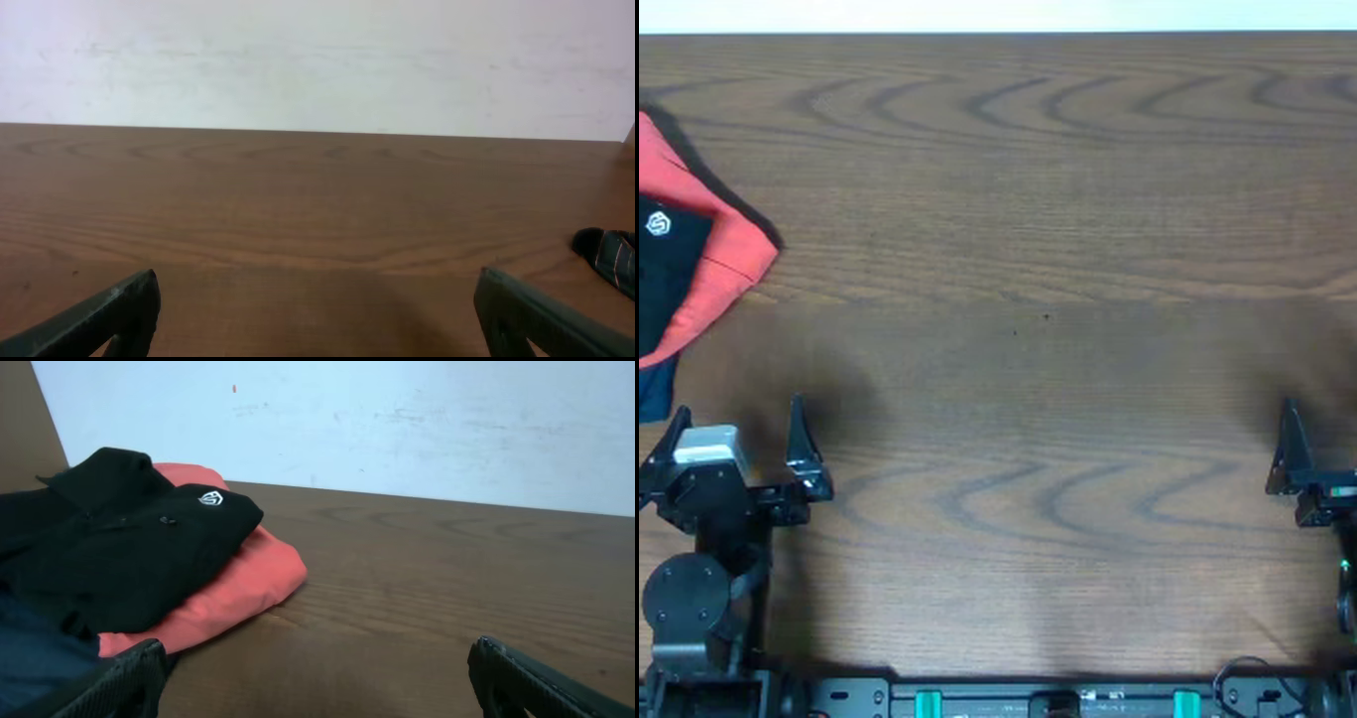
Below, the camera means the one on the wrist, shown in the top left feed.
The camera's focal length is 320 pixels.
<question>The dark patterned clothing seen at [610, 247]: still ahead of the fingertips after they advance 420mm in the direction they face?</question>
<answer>nope</answer>
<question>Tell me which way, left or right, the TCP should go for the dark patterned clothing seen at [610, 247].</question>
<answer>right</answer>
